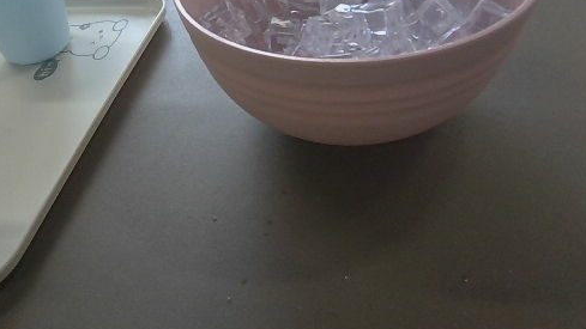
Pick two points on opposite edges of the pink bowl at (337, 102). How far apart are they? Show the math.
Physical size: about 15.0 cm
Edges: (181, 20), (525, 20)
Size in the image = 525 - 181 = 344 px
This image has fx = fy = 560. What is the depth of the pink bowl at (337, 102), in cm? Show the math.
Distance = focal length * physical size / size in the image = 560 * 15.0 / 344 = 24.4 cm
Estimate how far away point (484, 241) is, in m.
0.256
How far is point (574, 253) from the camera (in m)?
0.246
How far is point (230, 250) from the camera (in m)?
0.271
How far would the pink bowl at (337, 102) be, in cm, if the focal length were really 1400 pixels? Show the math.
Distance = focal length * physical size / size in the image = 1400 * 15.0 / 344 = 61.0 cm
